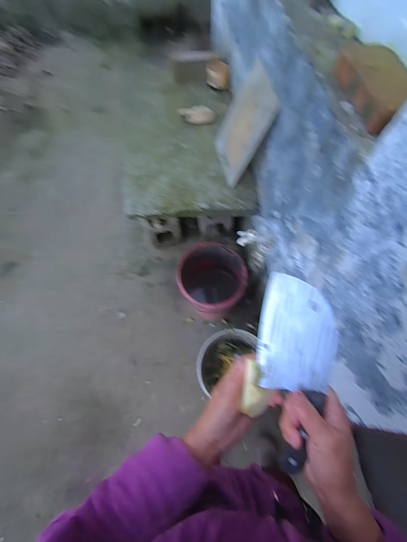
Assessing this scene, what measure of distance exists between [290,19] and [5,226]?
1820 millimetres

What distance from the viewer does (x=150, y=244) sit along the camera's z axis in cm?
153.6

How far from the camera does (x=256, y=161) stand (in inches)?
43.99

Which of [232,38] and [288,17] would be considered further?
[232,38]

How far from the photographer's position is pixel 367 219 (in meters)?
0.50

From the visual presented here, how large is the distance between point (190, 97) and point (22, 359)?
1.70 metres

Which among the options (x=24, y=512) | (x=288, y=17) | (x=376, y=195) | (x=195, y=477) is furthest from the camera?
(x=24, y=512)

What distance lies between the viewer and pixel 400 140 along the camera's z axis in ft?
1.35

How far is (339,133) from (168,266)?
1.18 m

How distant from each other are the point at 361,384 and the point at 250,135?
94.4 centimetres

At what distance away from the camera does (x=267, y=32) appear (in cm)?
88.5

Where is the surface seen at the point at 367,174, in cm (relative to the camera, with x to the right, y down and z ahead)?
(32.6, -18.9, 48.8)

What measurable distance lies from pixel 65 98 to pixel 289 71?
7.130 feet

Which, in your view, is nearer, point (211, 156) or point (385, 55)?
point (385, 55)

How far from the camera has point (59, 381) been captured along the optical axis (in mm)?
1274

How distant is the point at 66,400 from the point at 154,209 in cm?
104.1

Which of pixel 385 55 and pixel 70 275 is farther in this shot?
pixel 70 275

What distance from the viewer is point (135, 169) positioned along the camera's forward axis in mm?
1192

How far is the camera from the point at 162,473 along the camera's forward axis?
0.32 meters

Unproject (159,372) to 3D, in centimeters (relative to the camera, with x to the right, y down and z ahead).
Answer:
(-23.3, 54.6, 131.9)

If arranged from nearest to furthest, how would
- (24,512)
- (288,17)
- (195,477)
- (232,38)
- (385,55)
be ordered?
1. (195,477)
2. (385,55)
3. (288,17)
4. (24,512)
5. (232,38)

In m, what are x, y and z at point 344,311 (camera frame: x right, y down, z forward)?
(0.353, 0.103, 0.602)

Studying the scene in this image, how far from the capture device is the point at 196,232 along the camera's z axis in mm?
1697
